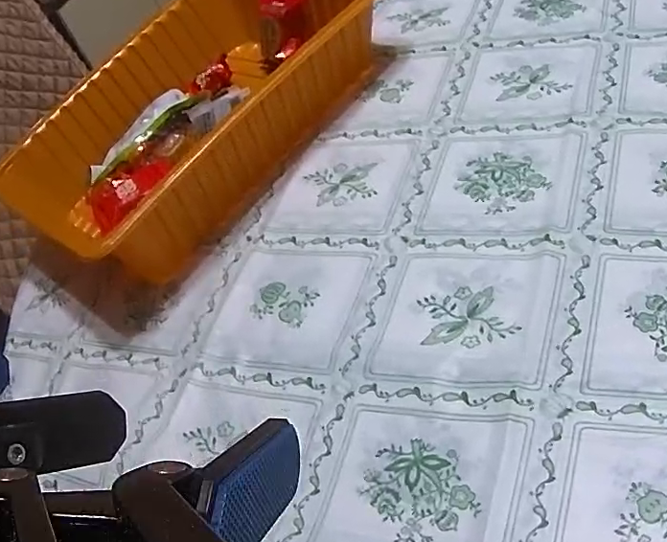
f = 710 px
Is the point at 435,485 at less than 200 mm from the camera? Answer yes or no. No.
Is the point at 490,278 at less than 200 mm from the camera? Answer yes or no. No.
Is the point at 354,76 at less than 740 mm from the camera? Answer yes or no. Yes.
